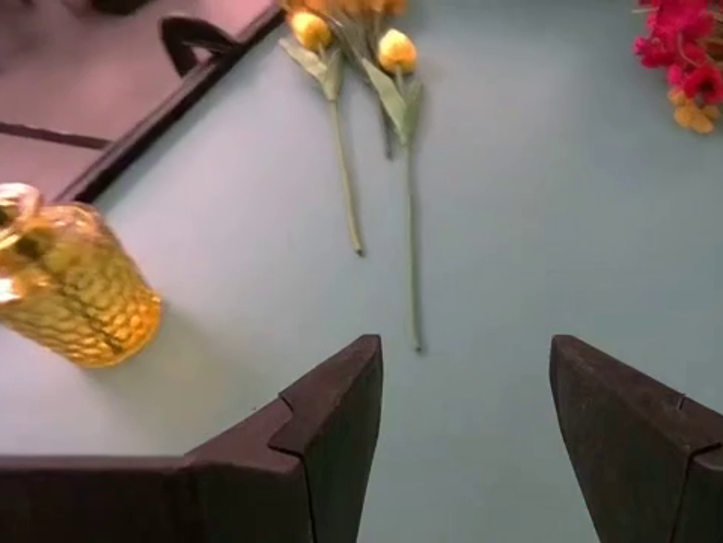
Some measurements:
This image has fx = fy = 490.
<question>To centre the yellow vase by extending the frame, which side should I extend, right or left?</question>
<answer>left</answer>
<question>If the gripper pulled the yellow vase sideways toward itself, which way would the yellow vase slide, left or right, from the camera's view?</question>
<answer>right</answer>
